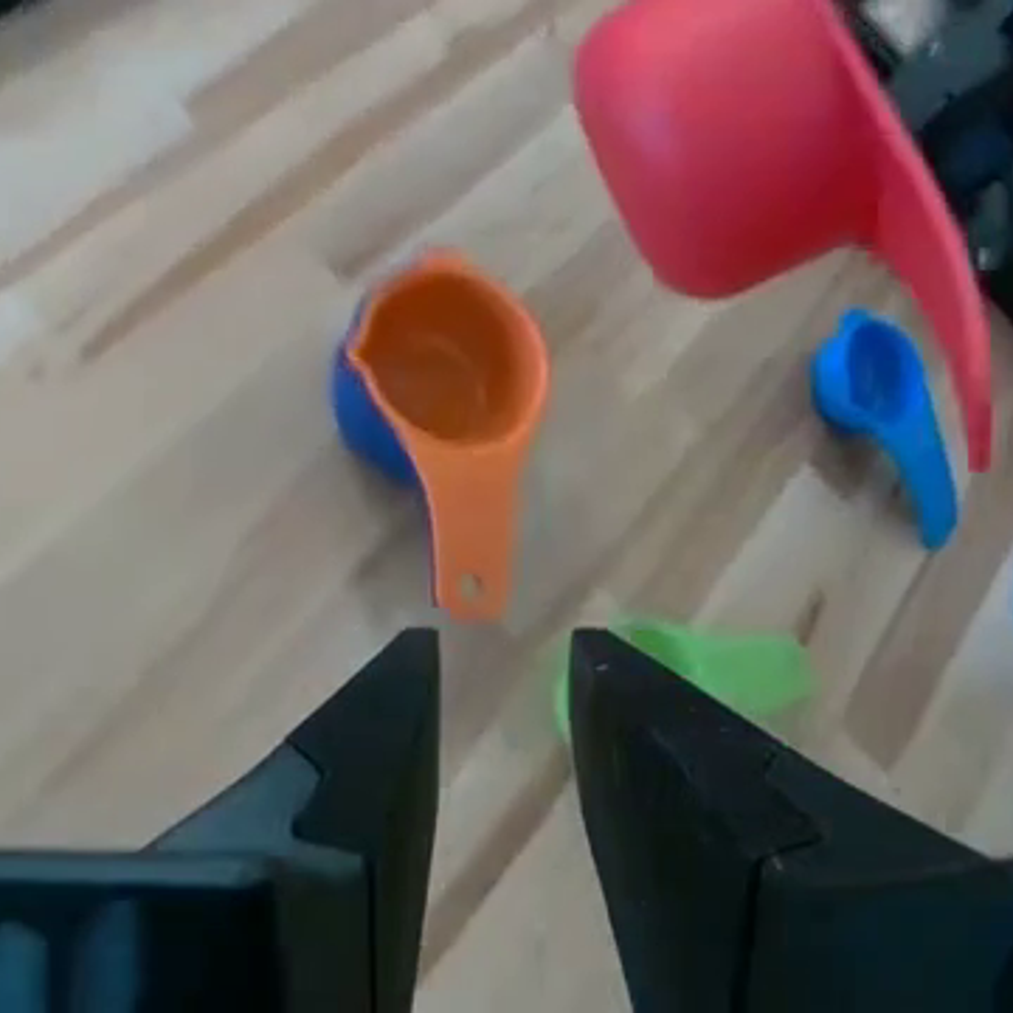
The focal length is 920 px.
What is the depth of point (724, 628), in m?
0.445
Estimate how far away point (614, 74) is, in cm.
18.6
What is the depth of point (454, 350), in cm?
40.5
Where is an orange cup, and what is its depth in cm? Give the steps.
Pixel: (443, 370)
Edges: (337, 412), (528, 450)
Span in pixels = sqrt((528 - 337)^2 + (450 - 412)^2) = 195 px
True span: about 7.9 cm
Depth = focal length * true span / span in pixels = 920 * 7.9 / 195 = 37.3 cm
